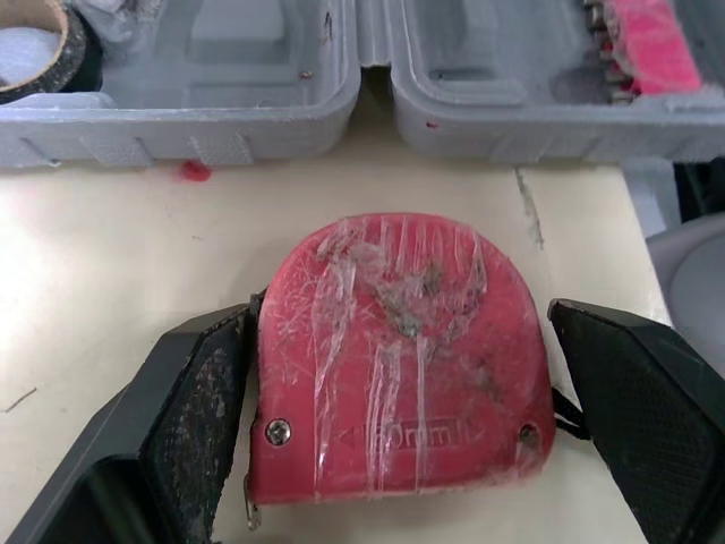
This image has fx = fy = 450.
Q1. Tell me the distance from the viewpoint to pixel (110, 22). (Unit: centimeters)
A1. It's about 11.2 cm away.

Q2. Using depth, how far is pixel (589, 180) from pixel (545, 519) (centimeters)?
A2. Roughly 8.7 cm.

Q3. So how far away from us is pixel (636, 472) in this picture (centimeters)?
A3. Depth: 7.3 cm.

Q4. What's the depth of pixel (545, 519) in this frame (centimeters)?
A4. I'd estimate 9.2 cm.

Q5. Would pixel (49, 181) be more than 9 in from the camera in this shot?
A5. no

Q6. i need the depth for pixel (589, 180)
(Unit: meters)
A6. Maybe 0.124 m.

